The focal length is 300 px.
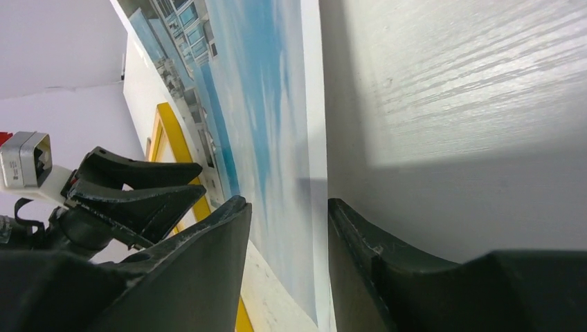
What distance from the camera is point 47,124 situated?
854mm

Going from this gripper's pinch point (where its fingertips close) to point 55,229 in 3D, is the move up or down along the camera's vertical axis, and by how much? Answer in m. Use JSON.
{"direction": "down", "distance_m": 0.046}

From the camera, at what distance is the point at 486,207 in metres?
0.092

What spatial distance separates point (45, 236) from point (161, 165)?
134 millimetres

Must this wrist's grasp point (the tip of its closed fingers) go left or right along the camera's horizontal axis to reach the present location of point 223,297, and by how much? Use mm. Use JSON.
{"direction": "left", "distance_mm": 19}

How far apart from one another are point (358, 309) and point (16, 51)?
0.812 m

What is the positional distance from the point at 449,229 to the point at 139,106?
769 mm

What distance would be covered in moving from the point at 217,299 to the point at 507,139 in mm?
95

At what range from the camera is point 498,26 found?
0.250ft

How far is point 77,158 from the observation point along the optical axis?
88.7 cm

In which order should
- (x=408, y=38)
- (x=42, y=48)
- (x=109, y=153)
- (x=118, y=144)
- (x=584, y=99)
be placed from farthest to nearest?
(x=118, y=144)
(x=42, y=48)
(x=109, y=153)
(x=408, y=38)
(x=584, y=99)

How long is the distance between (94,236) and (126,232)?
31 millimetres

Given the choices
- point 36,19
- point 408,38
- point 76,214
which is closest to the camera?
point 408,38

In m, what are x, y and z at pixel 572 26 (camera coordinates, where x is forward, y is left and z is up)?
(0.065, -0.062, 0.030)

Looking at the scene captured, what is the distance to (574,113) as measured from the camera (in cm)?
6.9

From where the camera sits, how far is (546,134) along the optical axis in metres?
0.074

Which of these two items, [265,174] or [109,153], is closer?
[265,174]

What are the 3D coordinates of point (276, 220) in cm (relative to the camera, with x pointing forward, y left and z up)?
(21.5, 1.1, -3.9)

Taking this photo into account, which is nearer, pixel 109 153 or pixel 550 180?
pixel 550 180

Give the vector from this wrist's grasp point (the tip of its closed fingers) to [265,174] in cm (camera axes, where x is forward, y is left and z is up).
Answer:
(6.4, 1.5, 1.2)

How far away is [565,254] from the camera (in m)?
0.034

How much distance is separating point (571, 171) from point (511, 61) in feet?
0.102

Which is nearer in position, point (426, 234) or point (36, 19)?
point (426, 234)

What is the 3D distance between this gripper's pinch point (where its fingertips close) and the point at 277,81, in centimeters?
6.3

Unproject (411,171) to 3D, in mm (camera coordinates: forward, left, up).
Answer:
(112, -45, -2)

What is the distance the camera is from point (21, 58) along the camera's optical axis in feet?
2.064

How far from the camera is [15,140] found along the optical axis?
261 millimetres
